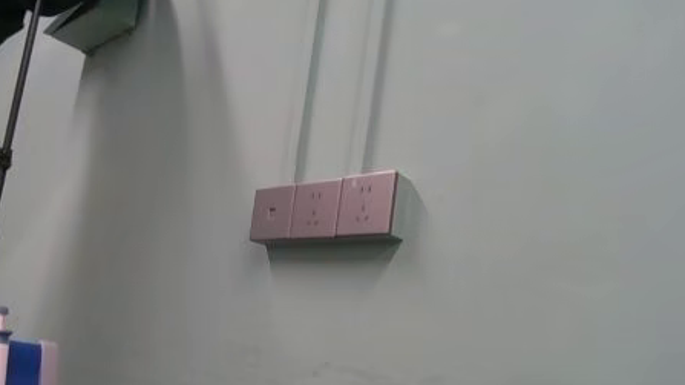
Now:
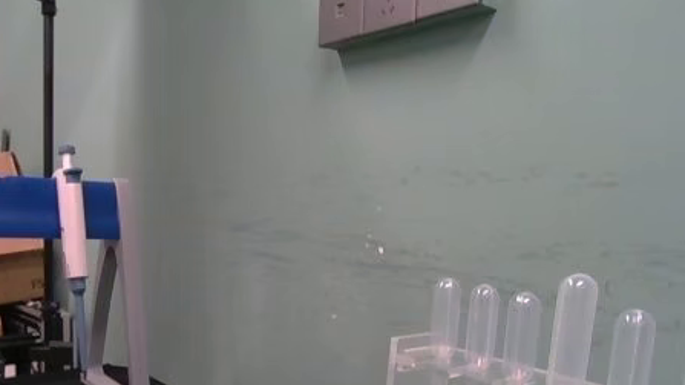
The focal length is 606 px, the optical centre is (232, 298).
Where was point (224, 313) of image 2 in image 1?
out of view
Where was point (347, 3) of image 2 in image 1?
[278, 209]
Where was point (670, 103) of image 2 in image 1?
[538, 344]
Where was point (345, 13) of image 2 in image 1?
[276, 216]
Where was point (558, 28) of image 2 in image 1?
[451, 265]
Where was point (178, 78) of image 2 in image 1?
[115, 241]
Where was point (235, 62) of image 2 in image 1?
[171, 237]
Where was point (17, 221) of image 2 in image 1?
out of view
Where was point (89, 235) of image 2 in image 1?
out of view
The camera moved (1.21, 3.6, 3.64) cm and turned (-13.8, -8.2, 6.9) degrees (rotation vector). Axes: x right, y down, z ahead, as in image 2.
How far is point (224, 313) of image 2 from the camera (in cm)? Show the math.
Match in image 1: out of view, so can't triangulate
Depth by eye ≈ 118.8 cm
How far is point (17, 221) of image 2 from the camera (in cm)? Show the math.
Match in image 1: out of view, so can't triangulate
Depth by eye ≈ 64.0 cm
